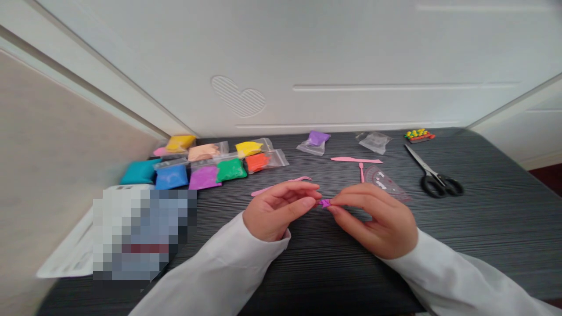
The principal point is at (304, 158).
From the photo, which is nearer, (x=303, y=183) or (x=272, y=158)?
(x=303, y=183)

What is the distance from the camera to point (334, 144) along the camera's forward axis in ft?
1.072

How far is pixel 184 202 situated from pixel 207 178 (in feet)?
0.205

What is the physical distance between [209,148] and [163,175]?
0.097 metres

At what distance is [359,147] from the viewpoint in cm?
31.9

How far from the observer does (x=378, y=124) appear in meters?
0.338

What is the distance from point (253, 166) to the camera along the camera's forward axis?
273 millimetres

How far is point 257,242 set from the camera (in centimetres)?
12.1

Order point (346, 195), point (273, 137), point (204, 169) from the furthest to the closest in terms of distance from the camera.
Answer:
point (273, 137) > point (204, 169) > point (346, 195)

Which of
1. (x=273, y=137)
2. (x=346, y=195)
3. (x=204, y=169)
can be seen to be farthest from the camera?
(x=273, y=137)

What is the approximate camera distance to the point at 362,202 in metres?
0.126

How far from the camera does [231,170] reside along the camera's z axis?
10.37 inches

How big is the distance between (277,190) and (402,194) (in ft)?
0.755

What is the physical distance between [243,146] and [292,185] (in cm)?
20.2

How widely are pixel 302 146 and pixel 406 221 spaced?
23.9 cm

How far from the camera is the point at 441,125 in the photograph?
0.349 meters

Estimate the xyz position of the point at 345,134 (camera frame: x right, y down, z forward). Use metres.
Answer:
(0.102, -0.080, 0.347)

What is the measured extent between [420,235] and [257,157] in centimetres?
28.3

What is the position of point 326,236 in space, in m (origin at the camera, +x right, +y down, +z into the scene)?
(0.033, 0.152, 0.206)

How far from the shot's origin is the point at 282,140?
1.076 ft

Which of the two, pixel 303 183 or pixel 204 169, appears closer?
pixel 303 183

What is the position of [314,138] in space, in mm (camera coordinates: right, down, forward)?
(23, -62, 318)
